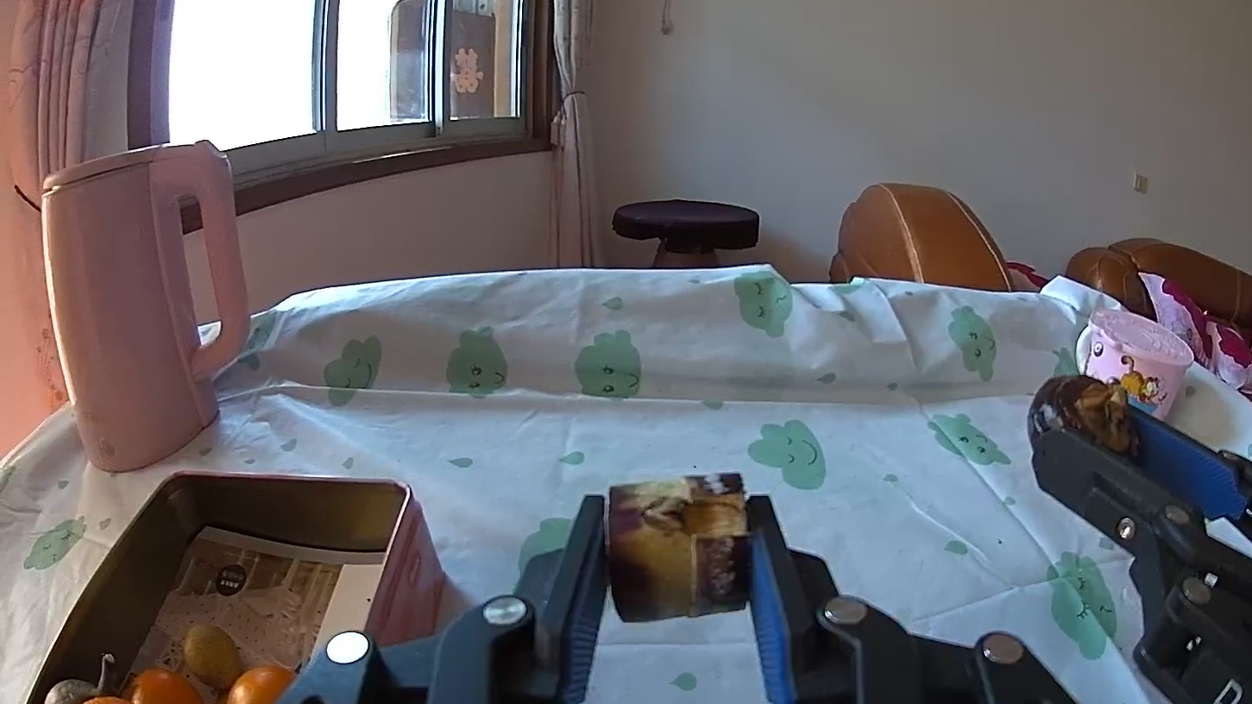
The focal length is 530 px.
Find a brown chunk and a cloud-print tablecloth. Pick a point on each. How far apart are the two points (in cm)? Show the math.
Brown chunk: at (678, 543), depth ≈ 10.1 cm
Cloud-print tablecloth: at (657, 410), depth ≈ 33.2 cm
Gap in the image plane ≈ 1.7 cm
Depth gap = 33.2 - 10.1 = 23.1 cm
Straight-line distance = √(gap in the image plane² + depth gap²) = √(1.7² + 23.1²) = 23.2 cm
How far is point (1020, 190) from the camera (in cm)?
201.3
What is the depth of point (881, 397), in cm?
35.6
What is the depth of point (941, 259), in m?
1.15
